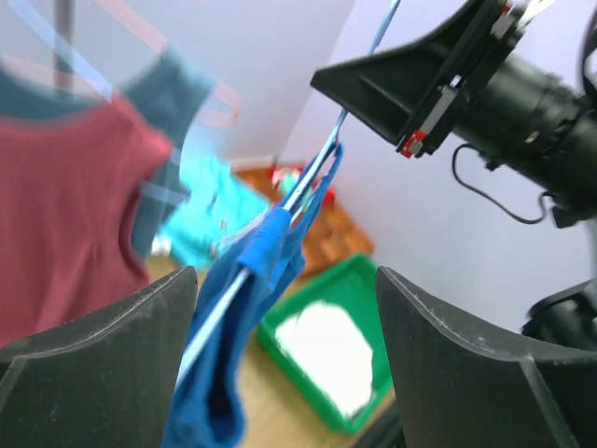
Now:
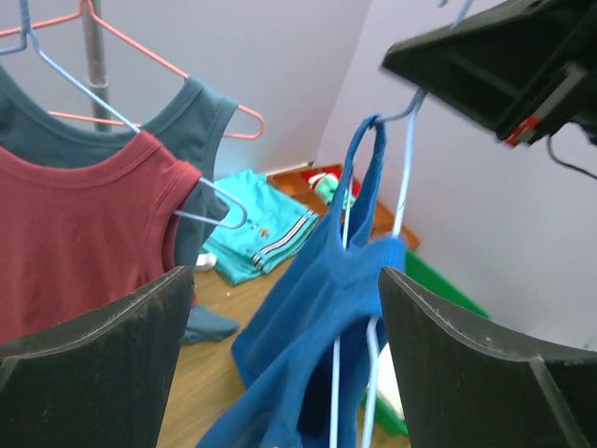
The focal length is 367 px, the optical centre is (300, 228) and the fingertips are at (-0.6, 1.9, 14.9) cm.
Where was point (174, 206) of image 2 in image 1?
[138, 183]
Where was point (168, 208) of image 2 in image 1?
[131, 184]
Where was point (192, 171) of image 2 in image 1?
[160, 148]
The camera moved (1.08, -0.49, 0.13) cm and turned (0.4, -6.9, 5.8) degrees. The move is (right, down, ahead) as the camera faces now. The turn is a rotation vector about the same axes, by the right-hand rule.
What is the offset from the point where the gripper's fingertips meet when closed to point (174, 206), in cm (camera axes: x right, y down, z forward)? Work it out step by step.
In image 1: (138, 183)
Lens distortion: small, but the parallax is too slight for a reliable depth
Depth ~ 34.8 cm
Right of the camera = (x - centre x) * depth / focal length = (174 - 300) * 34.8 / 367 = -11.9 cm
Down from the camera = (y - centre y) * depth / focal length = (206 - 228) * 34.8 / 367 = -2.1 cm
From the fingertips = (right, down, depth) - fingertips = (-11.9, -2.1, 34.8) - (-0.6, 1.9, 14.9) = (-11.3, -4.0, 19.9) cm
Is that point where the fingertips would close? no
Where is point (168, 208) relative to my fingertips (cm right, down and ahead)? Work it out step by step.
In image 1: (131, 184)
Lens distortion: small, but the parallax is too slight for a reliable depth
Depth ~ 34.8 cm
Right of the camera ~ -12.7 cm
Down from the camera ~ -1.9 cm
From the fingertips = (right, down, depth) - fingertips = (-12.7, -1.9, 34.8) - (-0.6, 1.9, 14.9) = (-12.1, -3.8, 19.9) cm
Is that point where the fingertips would close? no
